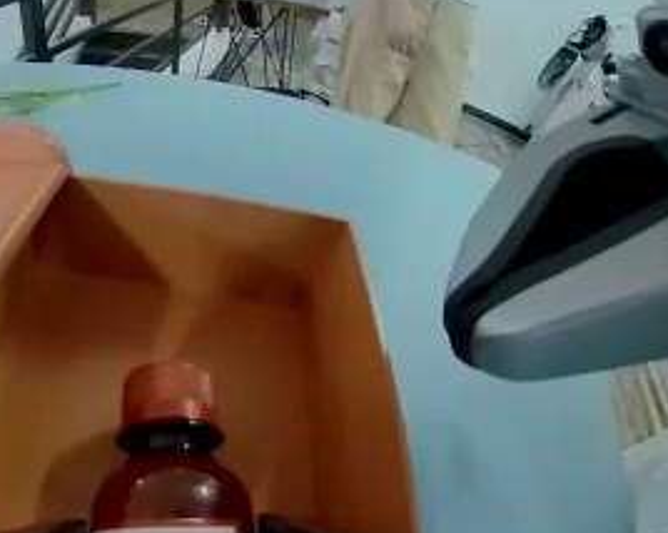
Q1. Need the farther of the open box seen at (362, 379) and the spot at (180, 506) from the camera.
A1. The open box seen at (362, 379)

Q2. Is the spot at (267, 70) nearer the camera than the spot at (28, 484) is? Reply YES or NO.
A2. NO

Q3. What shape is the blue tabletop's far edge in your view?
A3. The far edge of the blue tabletop is curved.

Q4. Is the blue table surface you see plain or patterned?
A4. The blue table surface is plain, with no printed pattern.

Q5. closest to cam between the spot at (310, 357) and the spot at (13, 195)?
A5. The spot at (13, 195)

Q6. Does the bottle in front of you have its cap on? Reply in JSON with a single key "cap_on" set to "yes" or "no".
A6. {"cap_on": "yes"}

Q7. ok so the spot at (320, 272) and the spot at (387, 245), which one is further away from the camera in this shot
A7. The spot at (387, 245)

